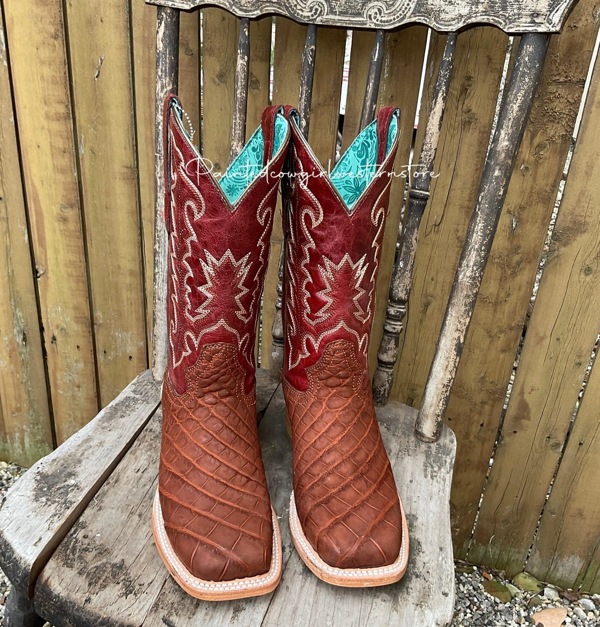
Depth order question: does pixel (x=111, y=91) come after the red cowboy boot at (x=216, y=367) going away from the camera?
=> Yes.
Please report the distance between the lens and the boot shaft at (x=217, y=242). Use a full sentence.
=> The distance from the camera to the boot shaft at (x=217, y=242) is 0.488 meters.
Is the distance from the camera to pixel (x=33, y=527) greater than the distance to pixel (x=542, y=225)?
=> No.
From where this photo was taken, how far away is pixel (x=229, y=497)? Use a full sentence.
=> The distance between the lens and pixel (x=229, y=497) is 0.474 meters.
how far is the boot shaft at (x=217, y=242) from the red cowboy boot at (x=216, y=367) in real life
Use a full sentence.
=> The boot shaft at (x=217, y=242) lies at a distance from the red cowboy boot at (x=216, y=367) of about 0.100 meters.
